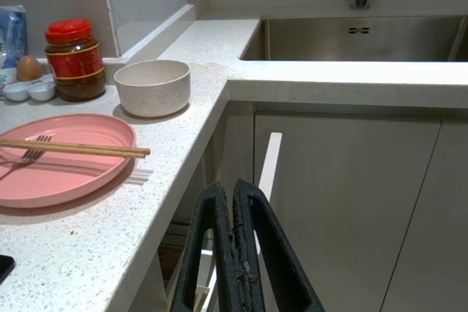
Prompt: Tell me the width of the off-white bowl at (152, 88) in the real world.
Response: It's about 4.2 inches across.

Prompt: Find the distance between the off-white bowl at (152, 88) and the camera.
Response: Its depth is about 21.9 inches.

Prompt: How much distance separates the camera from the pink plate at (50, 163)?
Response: About 19.4 inches from the camera.

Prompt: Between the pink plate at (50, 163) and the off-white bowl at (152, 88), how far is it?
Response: Approximately 7.0 inches.

